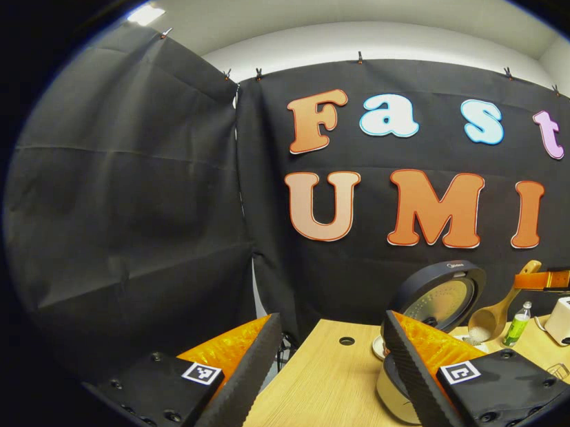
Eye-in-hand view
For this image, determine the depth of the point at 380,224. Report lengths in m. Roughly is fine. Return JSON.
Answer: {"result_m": 0.78}
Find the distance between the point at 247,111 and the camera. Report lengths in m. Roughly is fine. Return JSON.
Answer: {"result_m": 1.06}
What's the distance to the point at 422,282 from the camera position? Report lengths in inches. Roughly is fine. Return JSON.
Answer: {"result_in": 12}
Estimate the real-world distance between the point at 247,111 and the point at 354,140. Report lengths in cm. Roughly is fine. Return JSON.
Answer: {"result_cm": 61}
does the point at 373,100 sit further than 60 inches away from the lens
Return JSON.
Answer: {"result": false}
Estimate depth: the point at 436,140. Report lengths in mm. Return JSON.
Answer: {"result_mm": 658}
